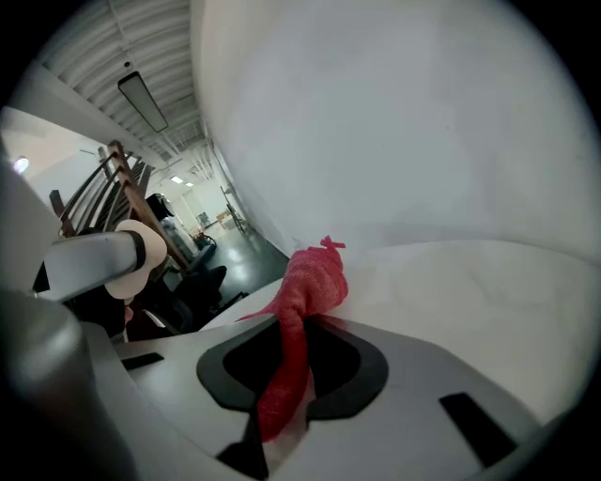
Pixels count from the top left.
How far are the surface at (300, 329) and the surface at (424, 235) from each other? 27.7 cm
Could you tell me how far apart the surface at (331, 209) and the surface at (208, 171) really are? 376.6 cm
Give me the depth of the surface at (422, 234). 21.8 cm
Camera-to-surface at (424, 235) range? 21.4 cm
